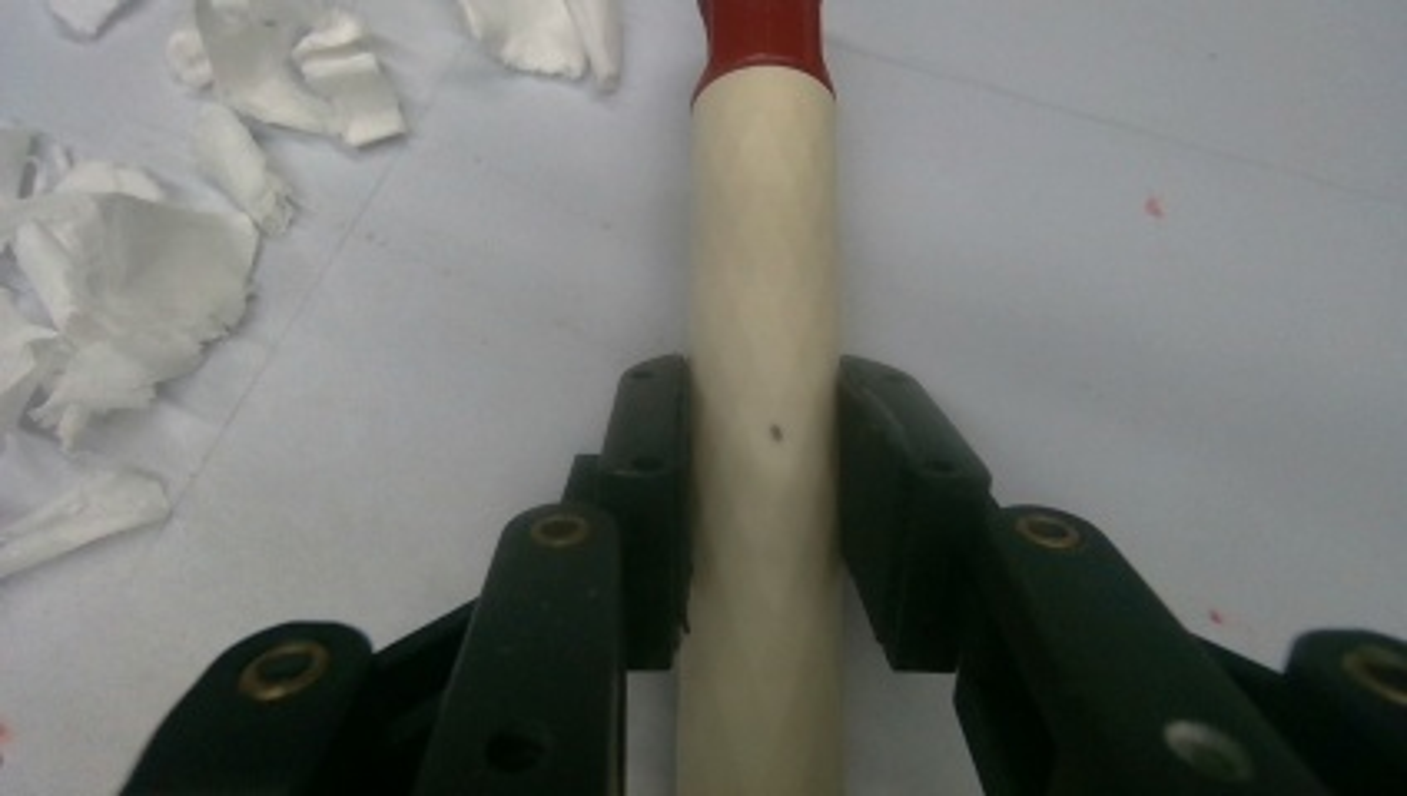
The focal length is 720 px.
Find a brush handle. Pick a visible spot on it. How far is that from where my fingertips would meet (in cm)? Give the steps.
Where the fingertips would meet: at (759, 439), depth ≈ 11.2 cm
Brush handle: at (758, 333), depth ≈ 9.0 cm
Forward = object depth - fingertip depth = 9.0 - 11.2 = -2.2 cm
Right of the fingertips ≈ -0.2 cm
Down from the fingertips ≈ -1.5 cm
Total distance = √(forward² + right² + down²) = √((-2.2)² + (-0.2)² + (-1.5)²) = 2.7 cm
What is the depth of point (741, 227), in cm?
9.4
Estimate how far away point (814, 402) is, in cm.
8.9
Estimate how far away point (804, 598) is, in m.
0.083
